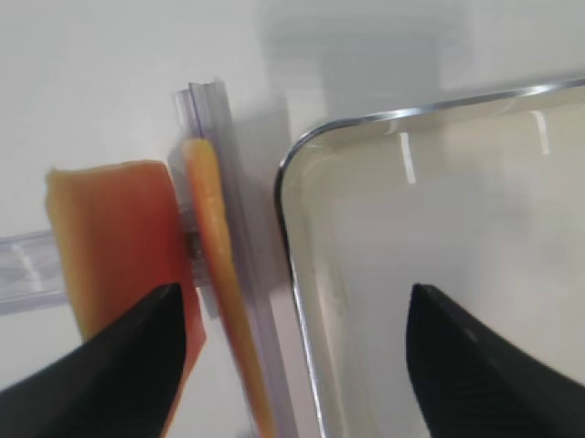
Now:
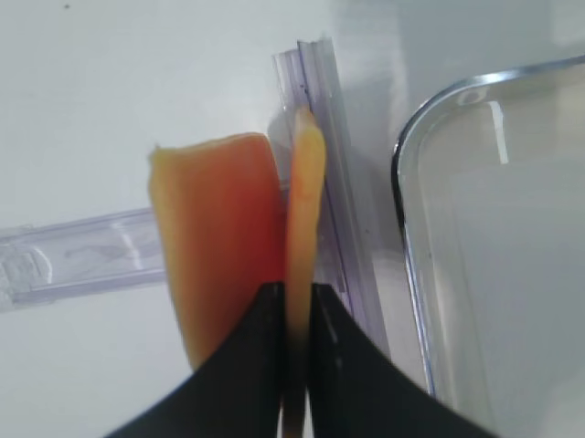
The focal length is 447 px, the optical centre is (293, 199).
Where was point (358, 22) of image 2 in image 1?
[246, 69]
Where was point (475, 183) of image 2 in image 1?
[346, 206]
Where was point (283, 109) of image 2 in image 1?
[182, 139]
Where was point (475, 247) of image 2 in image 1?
[348, 260]
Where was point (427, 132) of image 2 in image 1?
[306, 163]
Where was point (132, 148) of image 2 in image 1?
[35, 173]
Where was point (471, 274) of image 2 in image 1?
[346, 283]
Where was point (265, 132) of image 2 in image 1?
[164, 160]
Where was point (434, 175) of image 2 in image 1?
[313, 199]
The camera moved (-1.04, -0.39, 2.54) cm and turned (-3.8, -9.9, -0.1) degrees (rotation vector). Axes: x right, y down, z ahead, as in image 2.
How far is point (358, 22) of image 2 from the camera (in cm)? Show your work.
In image 1: (246, 69)
Lens distortion: small
Corrected for the turn = (246, 69) rotated by (3.8, 9.9, 0.1) degrees = (324, 37)
Disparity in x = 324 - 358 = -34 px
Pixels from centre = 324 - 293 = 31 px
Depth = (focal length * move right - pixels from centre * move ahead) / disparity = (447 * (-1.04) - 31 * 2.54) / (-34) = (-464.88 - 78.74) / (-34) = -543.62 / (-34) = 16.0 cm
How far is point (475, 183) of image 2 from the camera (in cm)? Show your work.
In image 1: (346, 206)
Lens distortion: small
Corrected for the turn = (346, 206) rotated by (3.8, 9.9, 0.1) degrees = (427, 176)
Disparity in x = 427 - 475 = -48 px
Pixels from centre = 427 - 293 = 134 px
Depth = (focal length * move right - pixels from centre * move ahead) / disparity = (447 * (-1.04) - 134 * 2.54) / (-48) = (-464.88 - 340.36) / (-48) = -805.24 / (-48) = 16.8 cm
